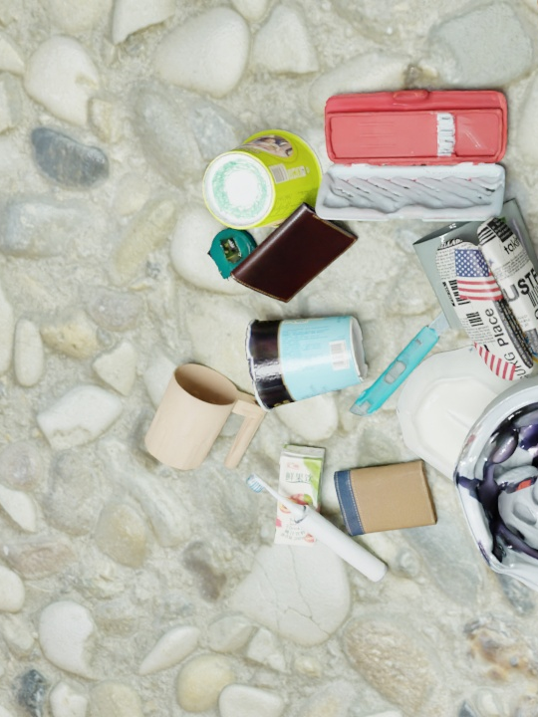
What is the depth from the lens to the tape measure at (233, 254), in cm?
107.5
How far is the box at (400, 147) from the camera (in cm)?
97.9
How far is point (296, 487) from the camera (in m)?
1.113
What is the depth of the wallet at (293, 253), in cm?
103.0
